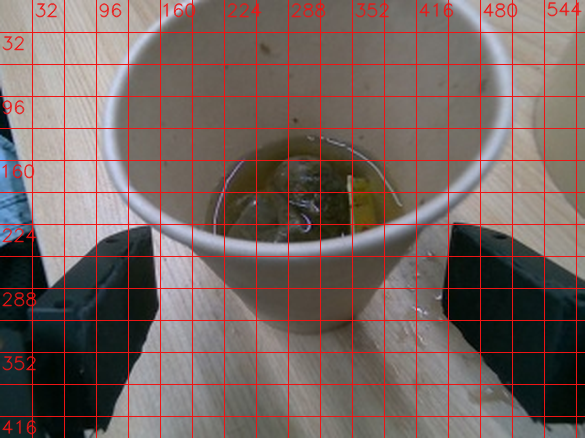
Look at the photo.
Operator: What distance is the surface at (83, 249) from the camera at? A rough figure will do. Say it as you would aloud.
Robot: Fifteen centimetres.
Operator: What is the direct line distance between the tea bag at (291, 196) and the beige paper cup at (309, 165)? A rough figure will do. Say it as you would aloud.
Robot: One centimetre.
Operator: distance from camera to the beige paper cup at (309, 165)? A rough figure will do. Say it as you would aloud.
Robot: Twelve centimetres.
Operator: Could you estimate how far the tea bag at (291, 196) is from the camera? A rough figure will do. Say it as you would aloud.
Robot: Twelve centimetres.
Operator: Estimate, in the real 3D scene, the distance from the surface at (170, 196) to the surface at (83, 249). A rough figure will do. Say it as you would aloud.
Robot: Eight centimetres.
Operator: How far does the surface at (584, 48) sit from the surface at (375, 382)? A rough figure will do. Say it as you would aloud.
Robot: Thirteen centimetres.
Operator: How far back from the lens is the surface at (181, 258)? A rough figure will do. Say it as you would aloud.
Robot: Fifteen centimetres.
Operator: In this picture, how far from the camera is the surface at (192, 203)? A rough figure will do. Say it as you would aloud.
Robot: Eleven centimetres.
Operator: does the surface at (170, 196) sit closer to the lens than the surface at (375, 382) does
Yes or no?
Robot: Yes.
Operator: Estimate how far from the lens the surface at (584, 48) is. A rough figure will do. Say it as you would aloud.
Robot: Fourteen centimetres.
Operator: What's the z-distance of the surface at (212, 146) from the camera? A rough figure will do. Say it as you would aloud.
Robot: Eleven centimetres.
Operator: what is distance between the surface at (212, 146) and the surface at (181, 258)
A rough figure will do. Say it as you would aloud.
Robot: Five centimetres.
